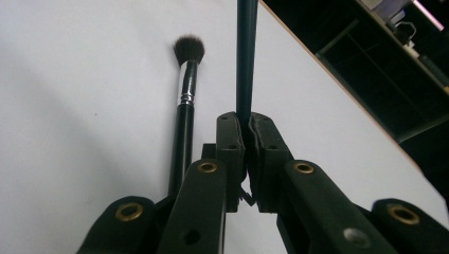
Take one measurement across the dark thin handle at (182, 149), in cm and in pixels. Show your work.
True span ≈ 1.0 cm
Edge pixels: (173, 148), (191, 150)
Span in pixels = sqrt((191 - 173)^2 + (150 - 148)^2) = 18 px
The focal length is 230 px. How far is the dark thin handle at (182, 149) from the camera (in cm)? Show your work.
Depth = focal length * true span / span in pixels = 230 * 1.0 / 18 = 12.8 cm
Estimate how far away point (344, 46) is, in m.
1.46
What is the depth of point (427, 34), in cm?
134.3
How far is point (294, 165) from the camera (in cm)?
7.1
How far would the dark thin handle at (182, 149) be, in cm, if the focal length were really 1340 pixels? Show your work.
Depth = focal length * true span / span in pixels = 1340 * 1.0 / 18 = 74.4 cm
